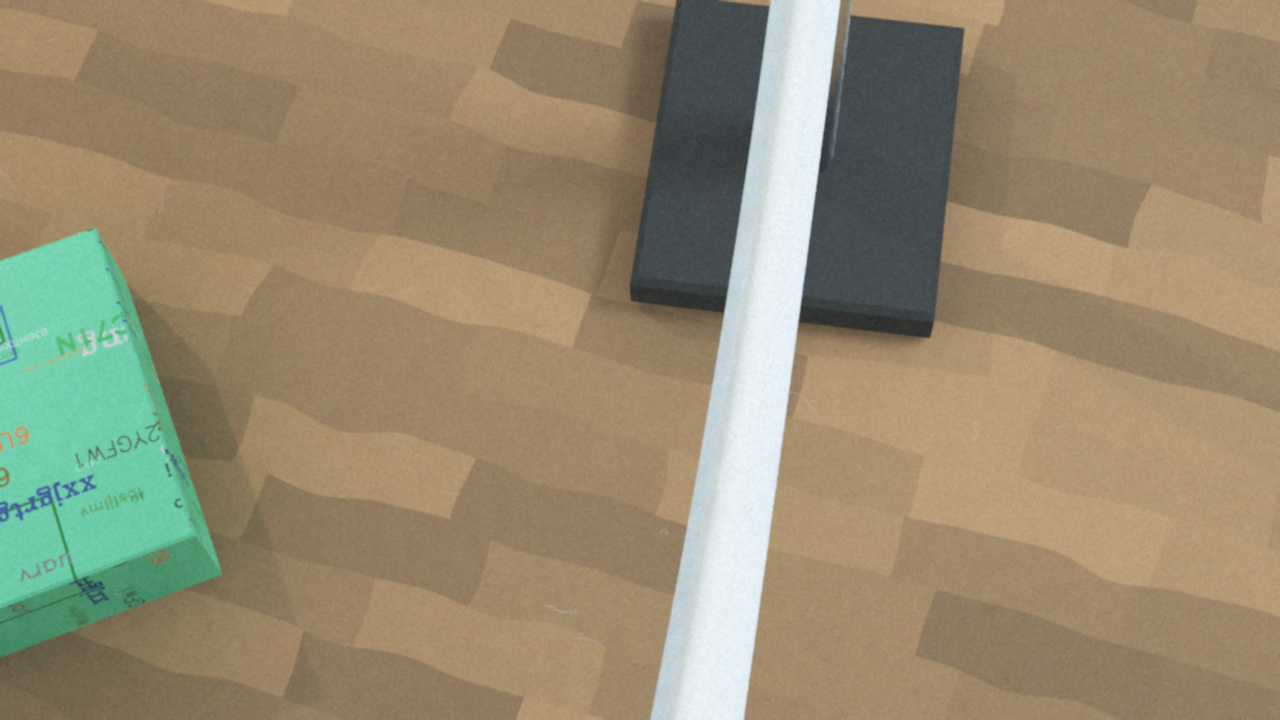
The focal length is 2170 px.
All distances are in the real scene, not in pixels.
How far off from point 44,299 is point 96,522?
0.065m

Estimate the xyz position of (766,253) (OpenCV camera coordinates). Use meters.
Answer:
(0.022, -0.019, 0.384)

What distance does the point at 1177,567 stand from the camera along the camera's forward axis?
1.884ft

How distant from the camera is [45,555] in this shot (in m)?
0.547

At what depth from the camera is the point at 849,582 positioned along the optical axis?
575mm

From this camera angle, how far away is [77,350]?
56.8cm

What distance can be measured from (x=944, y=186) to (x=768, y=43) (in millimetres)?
181

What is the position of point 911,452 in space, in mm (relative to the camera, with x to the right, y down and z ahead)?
(74, 25, 589)

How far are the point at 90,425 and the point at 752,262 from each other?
24.2 centimetres

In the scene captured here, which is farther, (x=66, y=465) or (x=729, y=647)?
(x=66, y=465)

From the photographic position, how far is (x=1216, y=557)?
575 mm

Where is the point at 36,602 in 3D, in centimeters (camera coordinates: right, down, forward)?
(-15.3, 6.1, 54.8)

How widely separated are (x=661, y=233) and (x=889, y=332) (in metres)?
0.069

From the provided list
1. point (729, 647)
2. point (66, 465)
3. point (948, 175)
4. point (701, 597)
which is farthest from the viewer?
point (948, 175)

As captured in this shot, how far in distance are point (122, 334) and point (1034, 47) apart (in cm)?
27.4

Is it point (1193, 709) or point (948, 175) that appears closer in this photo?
point (1193, 709)

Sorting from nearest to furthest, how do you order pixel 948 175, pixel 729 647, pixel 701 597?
pixel 701 597
pixel 729 647
pixel 948 175

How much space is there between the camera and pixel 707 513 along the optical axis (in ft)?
1.082

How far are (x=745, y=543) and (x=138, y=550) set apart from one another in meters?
0.240

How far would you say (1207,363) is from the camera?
0.597m

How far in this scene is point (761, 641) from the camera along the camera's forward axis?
56.9cm

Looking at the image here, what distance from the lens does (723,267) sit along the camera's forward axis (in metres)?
0.595

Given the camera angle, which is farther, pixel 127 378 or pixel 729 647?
pixel 127 378
